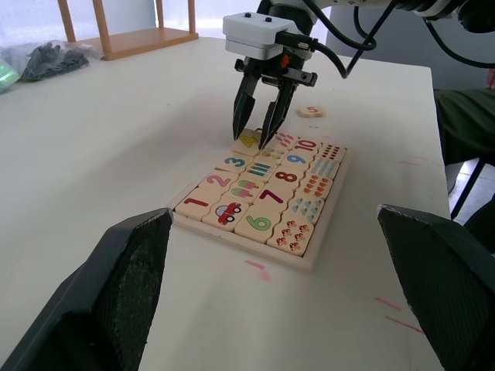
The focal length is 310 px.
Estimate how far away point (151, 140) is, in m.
0.35
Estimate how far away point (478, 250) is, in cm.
6.6
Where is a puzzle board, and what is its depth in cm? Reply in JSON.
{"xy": [265, 201], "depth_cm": 26.5}
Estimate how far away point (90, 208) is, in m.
0.25
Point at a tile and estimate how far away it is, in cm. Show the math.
Pixel: (257, 224)
Opposite edges: (242, 218), (272, 228)
Apparent size = sqrt((272 - 242)^2 + (228 - 218)^2) = 32 px
Real size: about 2.6 cm
Depth = focal length * real size / apparent size = 310 * 2.6 / 32 = 25.2 cm
